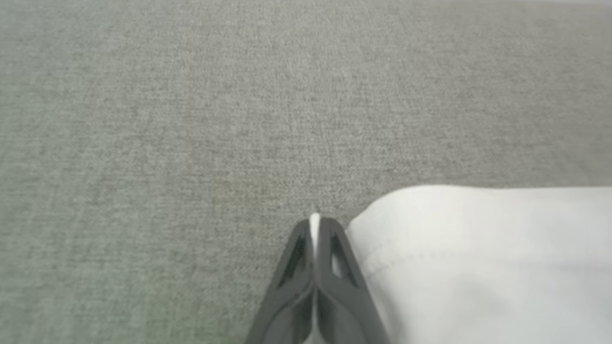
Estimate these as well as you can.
Q1. For this image, determine the depth of the point at (40, 326). Report lengths in cm.
A1. 7.7

Q2. Which is closer to where the photo was taken from, the point at (188, 176) or the point at (307, 24)?
A2. point at (188, 176)

Q3. Hey, which is nearer the camera, the point at (223, 130) or the point at (571, 84)?
A3. point at (223, 130)

Q4. Compute the norm of the vector from the point at (571, 84) to the point at (203, 122). Report lengths in cm.
A4. 13.4

Q5. Tell me how far into the scene the point at (378, 170) sits, measured from the camera. Report lengths in cm.
A5. 10.7

